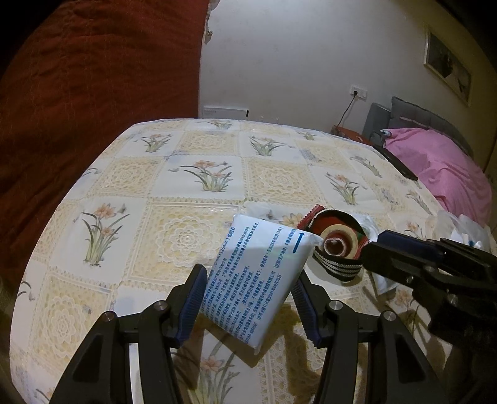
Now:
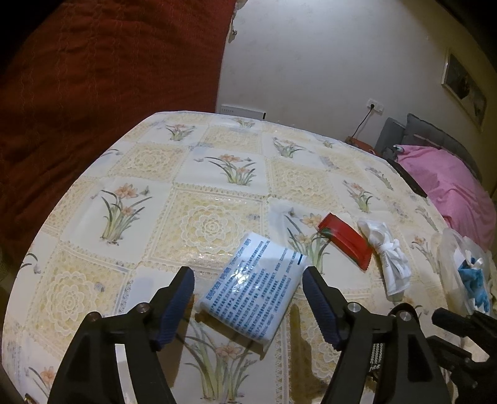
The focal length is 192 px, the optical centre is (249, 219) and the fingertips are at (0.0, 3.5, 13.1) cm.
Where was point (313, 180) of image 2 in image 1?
[293, 177]
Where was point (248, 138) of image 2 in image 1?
[224, 140]
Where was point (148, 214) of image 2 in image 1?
[126, 233]
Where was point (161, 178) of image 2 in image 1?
[137, 194]
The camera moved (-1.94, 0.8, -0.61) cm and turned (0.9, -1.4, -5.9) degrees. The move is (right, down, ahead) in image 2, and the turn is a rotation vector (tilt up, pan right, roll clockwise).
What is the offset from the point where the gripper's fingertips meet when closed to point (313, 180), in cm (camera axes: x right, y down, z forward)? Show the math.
Same point in image 1: (293, 177)
Lens distortion: too large to triangulate
Estimated depth ≈ 26.2 cm
Right of the camera ≈ 9.1 cm
Down from the camera ≈ -5.5 cm
Offset = (right, down, depth) − fingertips = (9.1, -5.5, 26.2) − (0.0, 3.5, 13.1) = (9.1, -9.0, 13.1) cm
Between the fingers? no
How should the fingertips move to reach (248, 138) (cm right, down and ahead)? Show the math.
Same point in image 1: (224, 140)
Lens distortion: too large to triangulate
Estimated depth ≈ 31.9 cm
Right of the camera ≈ -0.3 cm
Down from the camera ≈ -14.2 cm
Offset = (right, down, depth) − fingertips = (-0.3, -14.2, 31.9) − (0.0, 3.5, 13.1) = (-0.3, -17.7, 18.8) cm
Between the fingers? no
